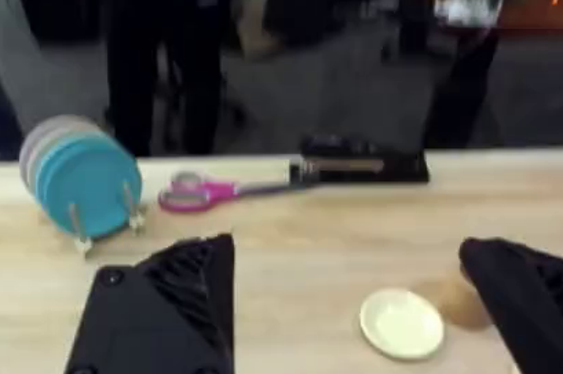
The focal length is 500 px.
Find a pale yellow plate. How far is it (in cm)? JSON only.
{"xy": [399, 319], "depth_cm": 50.4}
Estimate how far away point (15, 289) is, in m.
0.56
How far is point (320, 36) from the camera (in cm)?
309.5
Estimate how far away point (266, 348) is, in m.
0.49
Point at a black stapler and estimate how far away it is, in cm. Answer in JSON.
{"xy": [344, 160], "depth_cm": 64.8}
